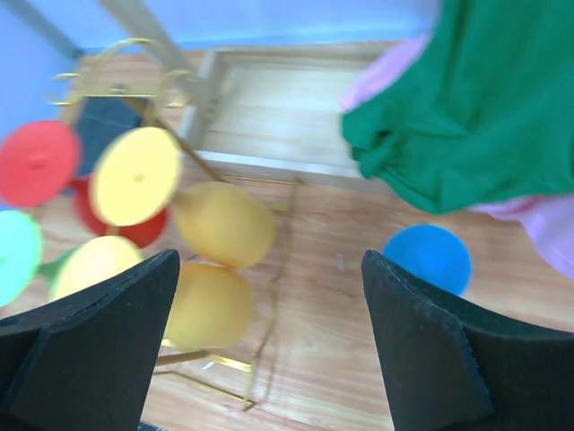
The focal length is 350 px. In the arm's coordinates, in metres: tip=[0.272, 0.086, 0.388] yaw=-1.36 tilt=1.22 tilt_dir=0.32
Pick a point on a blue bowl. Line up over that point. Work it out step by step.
Blue bowl: pixel (427, 250)
Spot straight below the gripper: (355, 311)
Offset right in the picture ≈ 0.093 m
Offset up in the picture ≈ 0.056 m
Picture right, in the arm's axes = (cos(yaw), sin(yaw)) = (cos(-1.36), sin(-1.36)) = (0.209, -0.978)
Picture up, in the arm's axes = (-sin(yaw), cos(yaw)) = (0.978, 0.209)
Move = offset right × picture right + offset up × picture up = 0.093 × (0.209, -0.978) + 0.056 × (0.978, 0.209) = (0.074, -0.079) m
New position = tip + move = (0.272, 0.086) + (0.074, -0.079) = (0.346, 0.007) m
Length of the move = √(0.074² + (-0.079)²) = 0.108 m
Already lined up (within 0.02 m)? 0.108 ≥ 0.02, so no
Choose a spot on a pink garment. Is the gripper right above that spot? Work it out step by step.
Pink garment: pixel (547, 217)
Spot straight below the gripper: (355, 311)
Offset right in the picture ≈ 0.193 m
Offset up in the picture ≈ 0.068 m
Picture right, in the arm's axes = (cos(yaw), sin(yaw)) = (cos(-1.36), sin(-1.36)) = (0.209, -0.978)
Picture up, in the arm's axes = (-sin(yaw), cos(yaw)) = (0.978, 0.209)
Move = offset right × picture right + offset up × picture up = 0.193 × (0.209, -0.978) + 0.068 × (0.978, 0.209) = (0.107, -0.175) m
New position = tip + move = (0.272, 0.086) + (0.107, -0.175) = (0.379, -0.089) m
Length of the move = √(0.107² + (-0.175)²) = 0.205 m
Lined up (within 0.02 m)? 0.205 ≥ 0.02, so no
